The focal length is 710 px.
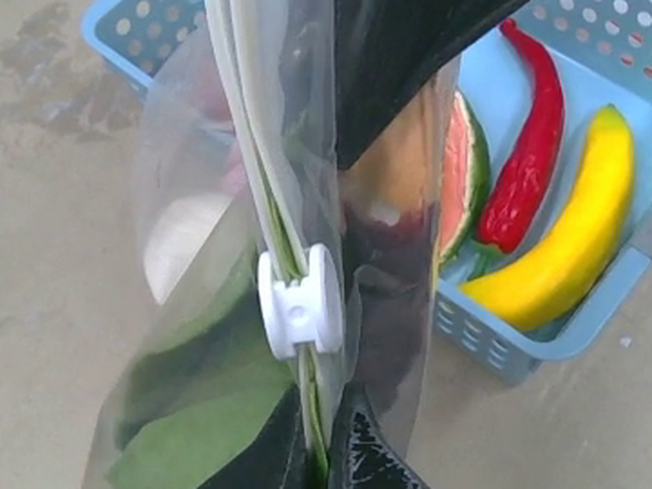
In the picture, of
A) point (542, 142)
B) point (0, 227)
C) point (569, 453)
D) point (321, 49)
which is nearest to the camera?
point (321, 49)

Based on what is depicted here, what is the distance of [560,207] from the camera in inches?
15.16

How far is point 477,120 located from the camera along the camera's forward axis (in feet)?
1.25

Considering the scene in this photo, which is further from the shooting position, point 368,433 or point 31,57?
point 31,57

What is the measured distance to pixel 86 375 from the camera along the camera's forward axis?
37.6 centimetres

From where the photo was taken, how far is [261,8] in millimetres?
96

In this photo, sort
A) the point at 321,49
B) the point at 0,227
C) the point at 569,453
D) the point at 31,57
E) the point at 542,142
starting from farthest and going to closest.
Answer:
the point at 31,57 > the point at 0,227 > the point at 542,142 > the point at 569,453 > the point at 321,49

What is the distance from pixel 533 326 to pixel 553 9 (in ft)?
0.64

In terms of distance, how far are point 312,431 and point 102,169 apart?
0.35 metres

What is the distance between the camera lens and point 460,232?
1.187 ft

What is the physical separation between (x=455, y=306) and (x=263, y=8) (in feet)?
0.71

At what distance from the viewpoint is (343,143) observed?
11.6cm

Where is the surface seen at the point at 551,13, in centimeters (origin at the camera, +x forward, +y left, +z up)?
(41.3, -13.3, 13.6)

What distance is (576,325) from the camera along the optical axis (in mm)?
273

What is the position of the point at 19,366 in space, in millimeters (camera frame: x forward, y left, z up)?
(382, 164, -66)

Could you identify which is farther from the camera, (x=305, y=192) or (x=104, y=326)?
(x=104, y=326)

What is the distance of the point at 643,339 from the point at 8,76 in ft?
1.37

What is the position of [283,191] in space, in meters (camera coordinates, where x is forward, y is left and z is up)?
(0.105, 0.006, 0.008)

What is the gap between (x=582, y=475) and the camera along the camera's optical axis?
32.5 centimetres

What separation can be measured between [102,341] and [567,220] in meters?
0.25

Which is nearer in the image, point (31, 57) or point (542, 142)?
point (542, 142)

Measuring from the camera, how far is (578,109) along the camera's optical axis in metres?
0.41
